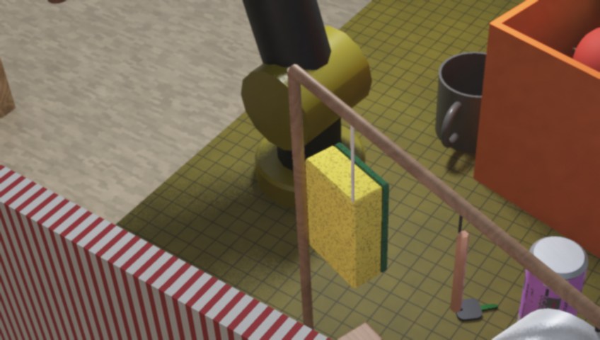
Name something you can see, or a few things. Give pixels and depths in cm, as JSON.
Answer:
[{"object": "key", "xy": [472, 309], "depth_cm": 100.2}]

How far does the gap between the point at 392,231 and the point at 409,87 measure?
270mm

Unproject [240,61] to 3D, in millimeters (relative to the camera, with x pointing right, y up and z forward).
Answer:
(-148, 271, 2415)

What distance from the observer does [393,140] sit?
1.21 metres

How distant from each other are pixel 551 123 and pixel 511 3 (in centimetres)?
46.8

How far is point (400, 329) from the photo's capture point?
992 millimetres

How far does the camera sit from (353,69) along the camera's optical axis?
106.4 cm

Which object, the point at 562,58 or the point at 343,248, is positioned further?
the point at 562,58

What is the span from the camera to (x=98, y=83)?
2371 mm

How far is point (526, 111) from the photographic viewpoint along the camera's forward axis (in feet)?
3.38

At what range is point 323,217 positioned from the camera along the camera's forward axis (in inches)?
30.11

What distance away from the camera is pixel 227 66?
2.40 m

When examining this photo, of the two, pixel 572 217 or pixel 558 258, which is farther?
pixel 572 217

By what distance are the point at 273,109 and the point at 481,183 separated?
0.27 metres

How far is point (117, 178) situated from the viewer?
2110 millimetres

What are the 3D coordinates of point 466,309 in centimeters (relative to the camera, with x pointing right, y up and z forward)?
(17.3, -14.4, 100.4)

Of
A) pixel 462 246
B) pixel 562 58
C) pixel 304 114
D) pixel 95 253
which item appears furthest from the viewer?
pixel 304 114

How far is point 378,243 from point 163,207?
443 millimetres
